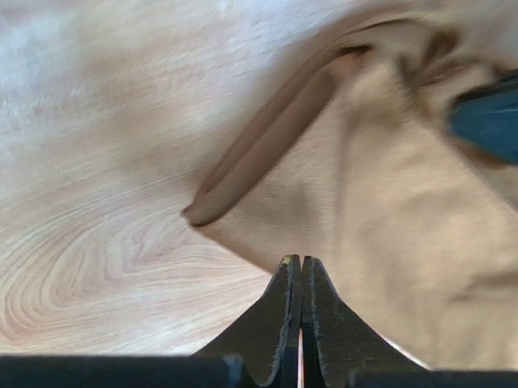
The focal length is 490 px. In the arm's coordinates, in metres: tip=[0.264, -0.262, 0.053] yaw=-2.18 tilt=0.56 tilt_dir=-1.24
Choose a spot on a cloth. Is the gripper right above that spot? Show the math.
Cloth: pixel (475, 261)
Going straight down, the gripper lands at: (265, 215)
Gap right in the picture ≈ 0.108 m
Gap up in the picture ≈ -0.045 m
Picture right, in the arm's axes = (cos(yaw), sin(yaw)) = (cos(-2.18), sin(-2.18)) = (-0.572, -0.820)
Picture up, in the arm's axes = (-sin(yaw), cos(yaw)) = (0.820, -0.572)
Move = gap right × picture right + gap up × picture up = 0.108 × (-0.572, -0.820) + (-0.045) × (0.820, -0.572) = (-0.099, -0.063) m
Goal = tip + move = (0.264, -0.262) + (-0.099, -0.063) = (0.165, -0.325) m
Length of the move = √((-0.099)² + (-0.063)²) = 0.117 m
Lined up (within 0.02 m)? 0.117 ≥ 0.02, so no
